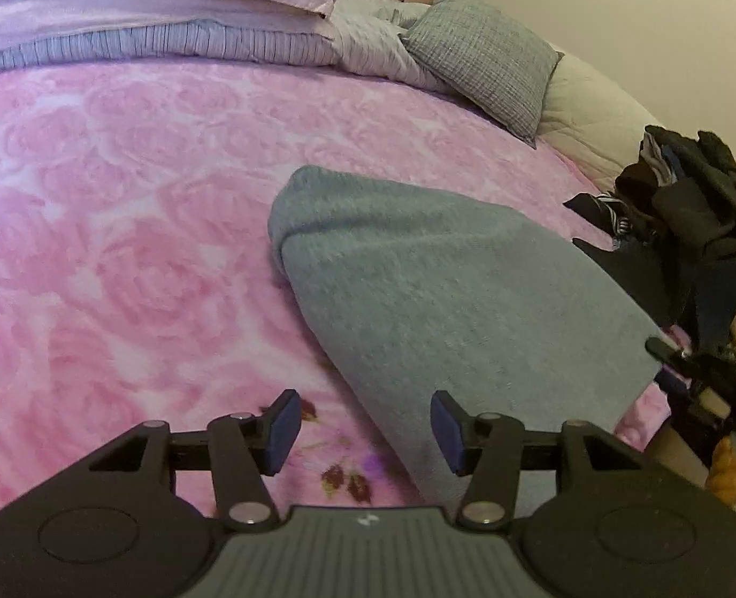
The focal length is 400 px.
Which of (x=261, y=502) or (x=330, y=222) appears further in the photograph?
(x=330, y=222)

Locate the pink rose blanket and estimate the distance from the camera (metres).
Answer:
(111, 219), 0.262 metres

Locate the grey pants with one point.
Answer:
(459,294)

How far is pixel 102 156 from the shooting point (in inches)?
12.11

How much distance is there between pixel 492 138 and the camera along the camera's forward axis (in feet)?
2.498

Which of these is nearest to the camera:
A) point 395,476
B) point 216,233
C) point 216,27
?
point 395,476

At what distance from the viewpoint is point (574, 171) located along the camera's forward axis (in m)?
0.887

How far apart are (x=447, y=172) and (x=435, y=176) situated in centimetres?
3.8

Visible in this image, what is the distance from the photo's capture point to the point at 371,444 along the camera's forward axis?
0.215m

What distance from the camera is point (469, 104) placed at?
893 millimetres

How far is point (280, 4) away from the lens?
1.690 ft

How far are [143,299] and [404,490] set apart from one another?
0.190 meters

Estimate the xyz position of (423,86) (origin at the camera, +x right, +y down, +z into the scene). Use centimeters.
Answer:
(11.8, -47.1, 81.4)

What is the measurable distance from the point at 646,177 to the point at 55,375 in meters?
0.807

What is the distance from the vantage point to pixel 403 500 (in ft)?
0.645

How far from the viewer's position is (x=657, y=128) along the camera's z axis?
596 millimetres

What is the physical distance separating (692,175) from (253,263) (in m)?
0.659

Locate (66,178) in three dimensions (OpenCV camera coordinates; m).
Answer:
(-0.261, -0.108, 0.272)

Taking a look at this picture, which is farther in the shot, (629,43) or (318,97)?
(629,43)
